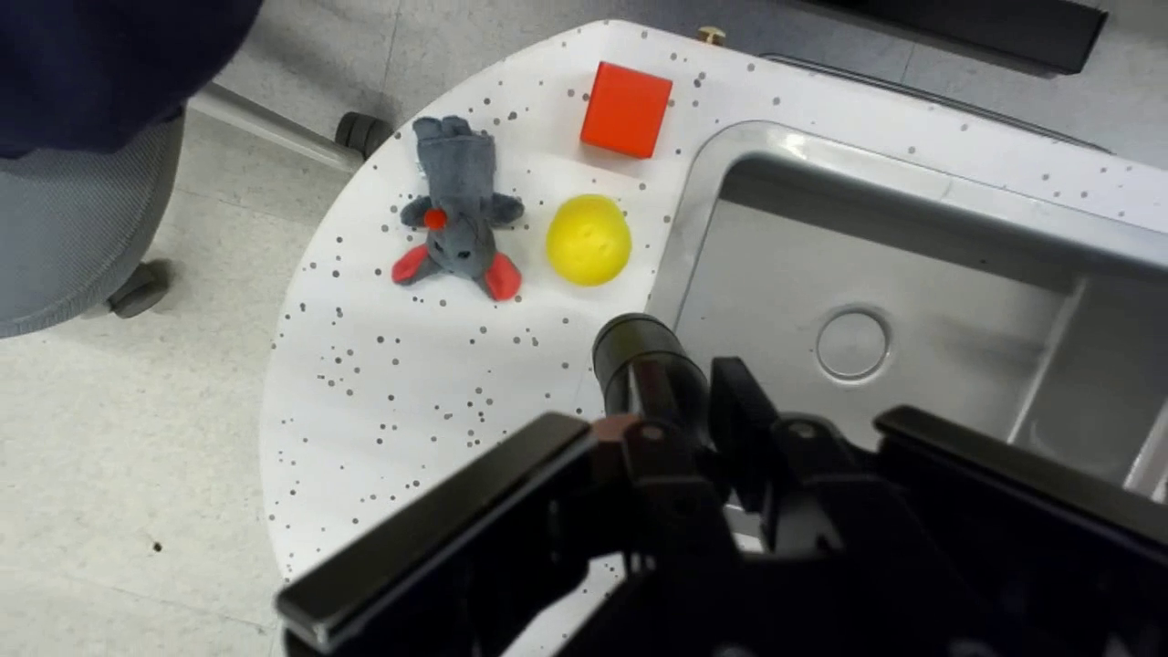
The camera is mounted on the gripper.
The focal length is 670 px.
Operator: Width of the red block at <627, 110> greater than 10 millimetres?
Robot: yes
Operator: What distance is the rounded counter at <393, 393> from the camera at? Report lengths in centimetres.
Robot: Maybe 30.6 centimetres.
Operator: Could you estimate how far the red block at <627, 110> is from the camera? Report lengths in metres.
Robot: Roughly 0.252 metres.
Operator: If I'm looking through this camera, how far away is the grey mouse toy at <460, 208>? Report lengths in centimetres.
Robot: Roughly 25.0 centimetres from the viewpoint.
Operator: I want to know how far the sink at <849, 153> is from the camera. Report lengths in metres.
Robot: I'd say 0.279 metres.
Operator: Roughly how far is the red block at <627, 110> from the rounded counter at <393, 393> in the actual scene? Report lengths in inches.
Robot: Roughly 6.3 inches in a straight line.
